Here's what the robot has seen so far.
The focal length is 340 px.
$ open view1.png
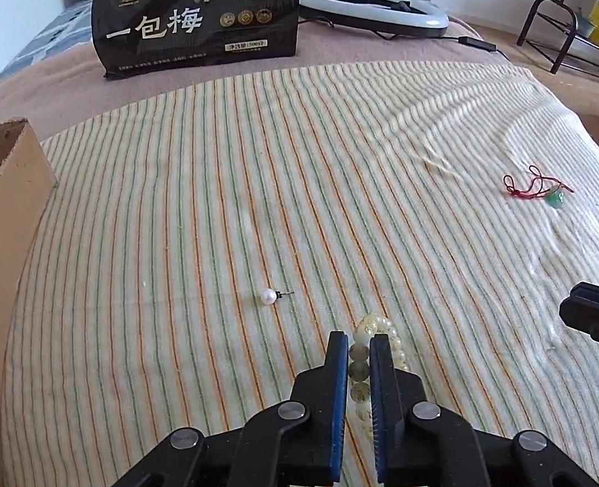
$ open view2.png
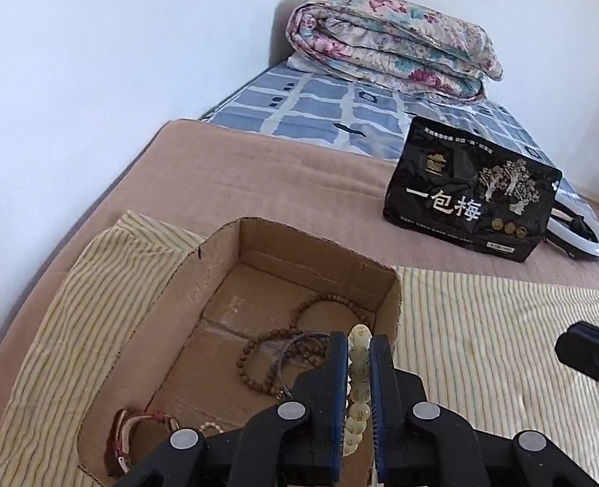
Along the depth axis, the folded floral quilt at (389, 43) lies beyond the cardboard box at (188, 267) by 27.1 in.
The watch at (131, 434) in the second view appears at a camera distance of 8.3 in.
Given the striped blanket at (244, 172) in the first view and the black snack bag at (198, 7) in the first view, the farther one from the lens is the black snack bag.
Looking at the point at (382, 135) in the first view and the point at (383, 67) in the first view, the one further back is the point at (383, 67) in the first view.
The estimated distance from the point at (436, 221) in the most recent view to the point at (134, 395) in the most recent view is 16.0 in.
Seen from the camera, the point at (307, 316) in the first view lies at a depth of 7.0 in.
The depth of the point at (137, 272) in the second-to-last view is 7.4 in.
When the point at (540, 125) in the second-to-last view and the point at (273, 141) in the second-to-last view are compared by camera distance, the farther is the point at (540, 125) in the second-to-last view.
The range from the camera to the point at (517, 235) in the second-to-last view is 8.4 in.
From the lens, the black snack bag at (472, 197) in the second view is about 16.6 in away.
